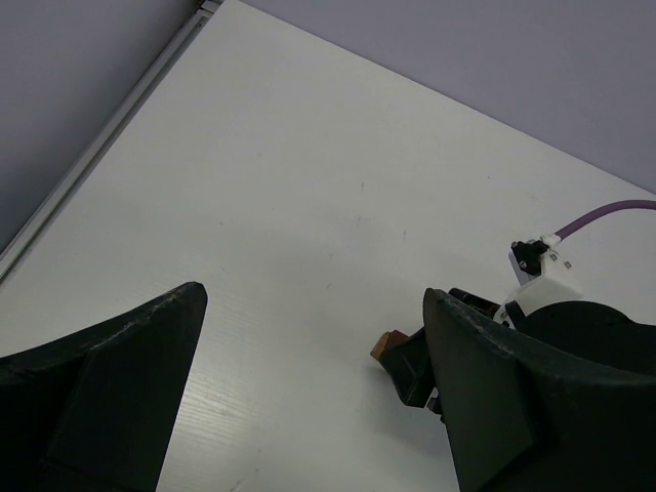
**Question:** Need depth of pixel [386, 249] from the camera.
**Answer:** 50.5 cm

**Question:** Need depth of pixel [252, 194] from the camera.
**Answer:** 48.1 cm

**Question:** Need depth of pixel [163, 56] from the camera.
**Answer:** 54.6 cm

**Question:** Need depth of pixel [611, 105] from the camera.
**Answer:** 63.1 cm

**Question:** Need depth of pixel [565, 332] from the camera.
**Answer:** 20.2 cm

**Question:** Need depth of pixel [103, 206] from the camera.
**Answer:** 41.9 cm

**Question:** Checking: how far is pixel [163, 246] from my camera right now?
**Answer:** 42.0 cm

